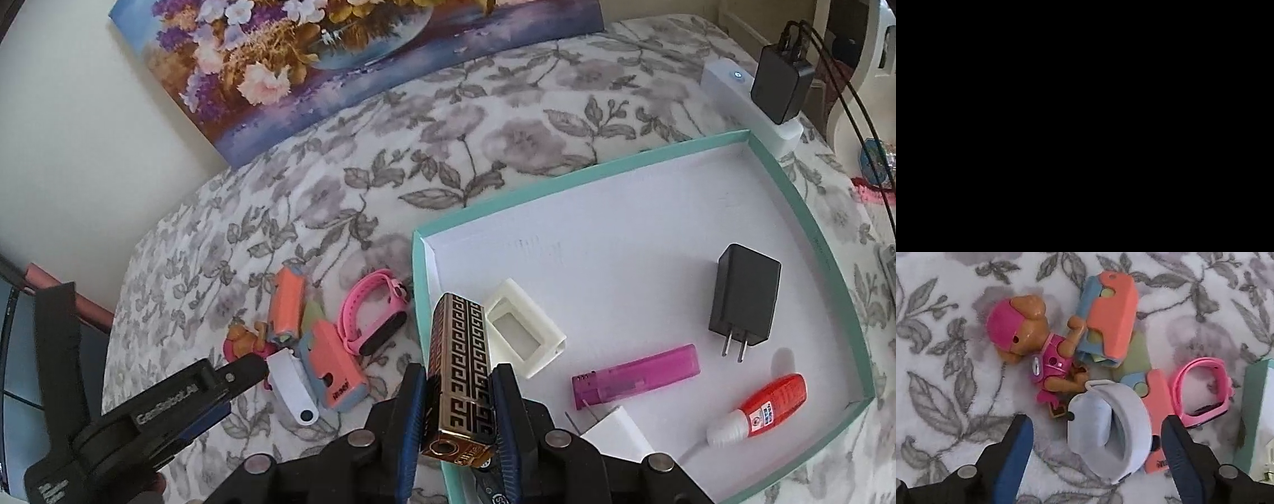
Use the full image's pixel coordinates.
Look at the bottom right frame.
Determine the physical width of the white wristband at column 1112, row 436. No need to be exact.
0.06 m.
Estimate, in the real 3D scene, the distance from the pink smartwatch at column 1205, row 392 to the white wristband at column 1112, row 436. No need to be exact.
0.10 m.
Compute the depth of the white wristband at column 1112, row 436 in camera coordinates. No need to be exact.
0.16 m.
